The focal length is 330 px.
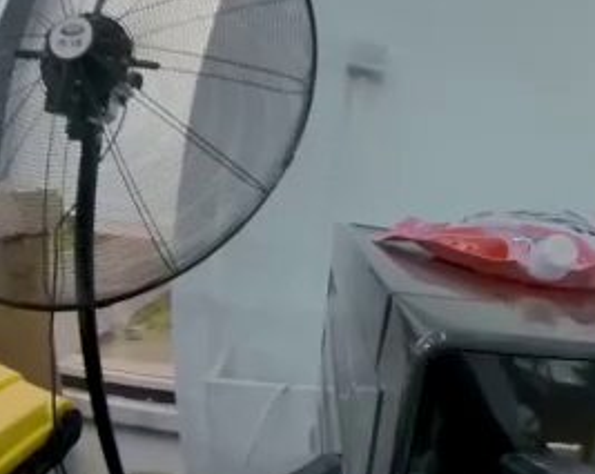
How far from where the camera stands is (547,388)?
72 millimetres

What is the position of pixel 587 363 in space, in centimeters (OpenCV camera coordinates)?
(8.3, 3.6, 6.9)

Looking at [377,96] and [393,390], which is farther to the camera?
[377,96]

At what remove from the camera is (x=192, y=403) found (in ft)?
2.840

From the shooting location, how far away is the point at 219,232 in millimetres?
633

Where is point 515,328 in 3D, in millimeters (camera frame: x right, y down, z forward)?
(62, 26, 81)

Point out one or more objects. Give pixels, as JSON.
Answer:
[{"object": "pedestal fan", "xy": [101, 61]}]

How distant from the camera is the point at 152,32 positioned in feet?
2.050

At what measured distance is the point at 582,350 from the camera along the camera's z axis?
7.0 centimetres

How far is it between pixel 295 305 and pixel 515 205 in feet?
2.091

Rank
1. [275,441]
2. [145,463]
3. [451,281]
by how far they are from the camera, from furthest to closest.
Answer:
[145,463]
[275,441]
[451,281]

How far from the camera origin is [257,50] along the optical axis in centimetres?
68.7

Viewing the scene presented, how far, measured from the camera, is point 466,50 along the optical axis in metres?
0.750

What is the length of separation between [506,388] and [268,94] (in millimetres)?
700

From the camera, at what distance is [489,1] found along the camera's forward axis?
0.730 meters

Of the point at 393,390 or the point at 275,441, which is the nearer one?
the point at 393,390

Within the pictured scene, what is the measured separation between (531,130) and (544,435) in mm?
942

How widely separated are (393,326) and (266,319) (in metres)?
0.767
